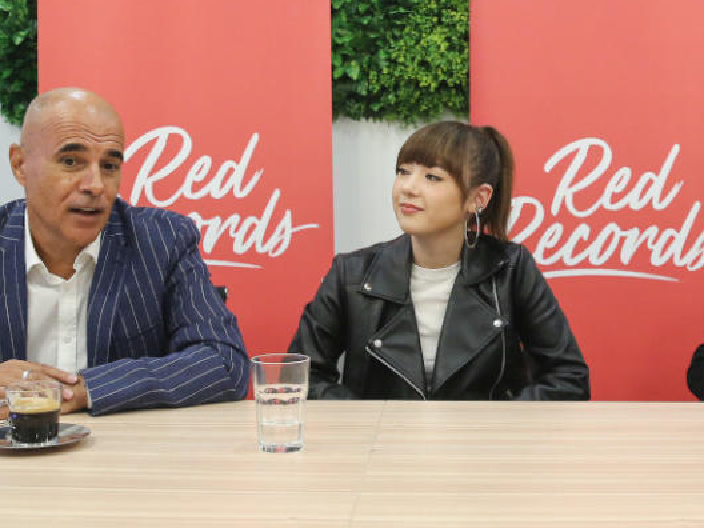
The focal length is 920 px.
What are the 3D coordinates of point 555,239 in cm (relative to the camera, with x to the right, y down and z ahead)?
(68, -8, 301)

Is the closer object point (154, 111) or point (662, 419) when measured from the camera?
point (662, 419)

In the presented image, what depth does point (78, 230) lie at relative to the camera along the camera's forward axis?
6.44ft

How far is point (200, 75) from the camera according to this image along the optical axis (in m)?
3.02

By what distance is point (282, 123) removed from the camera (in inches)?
119

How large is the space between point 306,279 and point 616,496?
203 cm

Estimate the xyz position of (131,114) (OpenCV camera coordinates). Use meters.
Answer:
(-0.71, -0.49, 3.01)

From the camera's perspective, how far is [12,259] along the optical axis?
1954mm

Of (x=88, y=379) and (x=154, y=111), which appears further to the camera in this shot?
(x=154, y=111)

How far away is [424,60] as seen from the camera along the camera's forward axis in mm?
3250

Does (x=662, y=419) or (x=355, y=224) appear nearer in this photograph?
(x=662, y=419)

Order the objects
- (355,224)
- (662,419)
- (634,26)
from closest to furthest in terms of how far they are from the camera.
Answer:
(662,419) → (634,26) → (355,224)

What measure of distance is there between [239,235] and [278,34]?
68 centimetres

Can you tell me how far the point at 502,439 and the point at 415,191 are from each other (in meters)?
1.00

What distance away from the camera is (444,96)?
10.8 feet

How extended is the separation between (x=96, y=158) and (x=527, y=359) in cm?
113

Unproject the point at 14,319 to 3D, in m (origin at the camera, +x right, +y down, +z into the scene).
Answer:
(-0.69, 0.11, 1.94)

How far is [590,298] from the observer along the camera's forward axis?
9.87 ft

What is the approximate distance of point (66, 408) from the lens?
1.59 metres

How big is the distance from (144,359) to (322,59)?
63.4 inches

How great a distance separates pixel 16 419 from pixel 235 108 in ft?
5.93

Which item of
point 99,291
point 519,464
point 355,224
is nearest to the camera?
point 519,464

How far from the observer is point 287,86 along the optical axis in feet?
9.93
